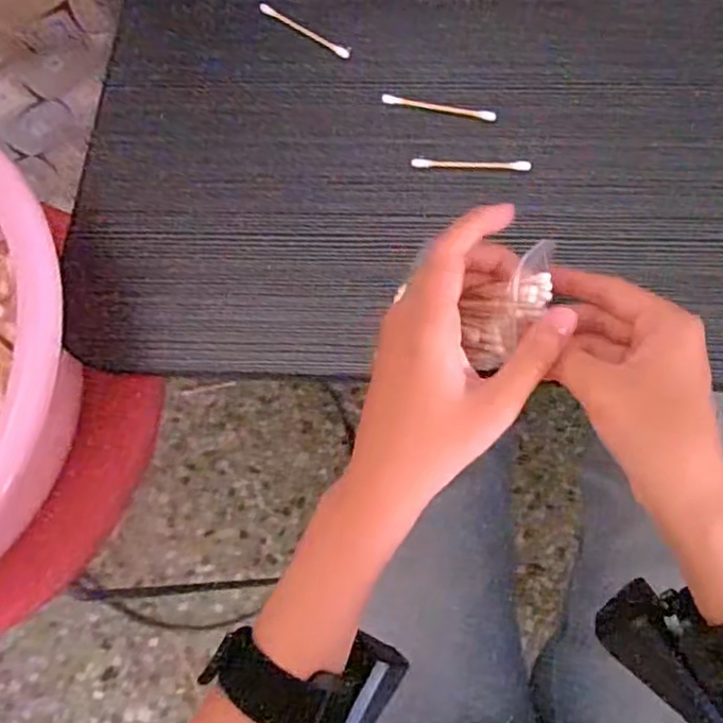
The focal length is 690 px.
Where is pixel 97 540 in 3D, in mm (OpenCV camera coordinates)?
(-156, 111, 477)

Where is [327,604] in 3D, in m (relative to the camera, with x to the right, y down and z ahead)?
(-0.010, 0.103, 0.306)

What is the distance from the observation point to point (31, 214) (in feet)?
1.30

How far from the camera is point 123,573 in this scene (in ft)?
3.00

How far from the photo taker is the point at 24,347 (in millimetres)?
375

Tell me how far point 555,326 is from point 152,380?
11.20 inches

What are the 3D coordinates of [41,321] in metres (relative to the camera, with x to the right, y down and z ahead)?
(-0.150, -0.021, 0.378)

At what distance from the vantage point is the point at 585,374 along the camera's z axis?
29.6 centimetres

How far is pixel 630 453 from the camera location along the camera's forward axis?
278mm

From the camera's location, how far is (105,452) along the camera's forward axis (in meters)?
0.47

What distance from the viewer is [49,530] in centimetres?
46.4

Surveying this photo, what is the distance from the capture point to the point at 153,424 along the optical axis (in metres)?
0.48

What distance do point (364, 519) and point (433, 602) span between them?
19.2 centimetres

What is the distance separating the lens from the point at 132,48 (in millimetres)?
456
